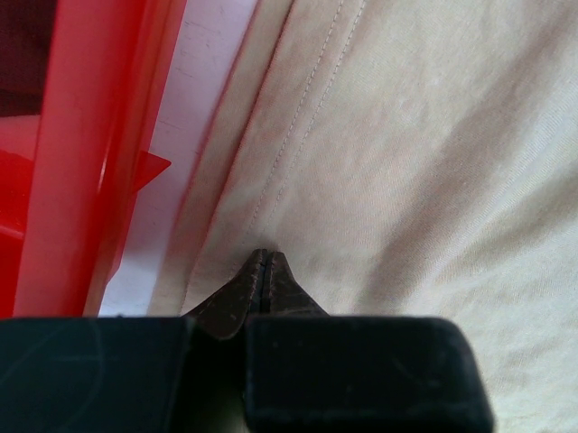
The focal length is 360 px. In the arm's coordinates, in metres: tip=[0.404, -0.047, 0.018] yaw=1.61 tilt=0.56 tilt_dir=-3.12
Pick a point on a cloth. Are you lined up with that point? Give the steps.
Cloth: at (434, 134)
Spot straight below the gripper: (269, 257)
Gap right in the image: about 0.065 m
Gap up in the image: about 0.050 m
Image right, in the arm's axes = (cos(yaw), sin(yaw)) = (cos(1.61), sin(1.61)) = (-0.039, 0.999)
Image up, in the arm's axes = (-sin(yaw), cos(yaw)) = (-0.999, -0.039)
Move = gap right * image right + gap up * image up = 0.065 * (-0.039, 0.999) + 0.050 * (-0.999, -0.039) = (-0.052, 0.063) m
Goal = tip + move = (0.404, -0.047) + (-0.052, 0.063) = (0.352, 0.016) m
Distance to move = sqrt((-0.052)^2 + 0.063^2) = 0.082 m
Lined up (within 0.02 m)? 0.082 >= 0.02, so no
